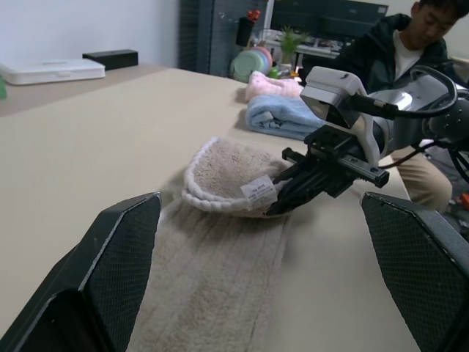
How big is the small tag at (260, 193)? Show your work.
Physical size: about 2.2 cm
Edges: (255, 180), (264, 204)
Apparent size = sqrt((264 - 255)^2 + (204 - 180)^2) = 26 px
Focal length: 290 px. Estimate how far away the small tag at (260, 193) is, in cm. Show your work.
Depth = focal length * physical size / apparent size = 290 * 2.2 / 26 = 24.5 cm
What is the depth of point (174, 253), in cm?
22.0
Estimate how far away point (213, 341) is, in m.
0.167
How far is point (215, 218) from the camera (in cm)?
26.1
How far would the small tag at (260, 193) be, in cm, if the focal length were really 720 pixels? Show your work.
Depth = focal length * physical size / apparent size = 720 * 2.2 / 26 = 60.9 cm
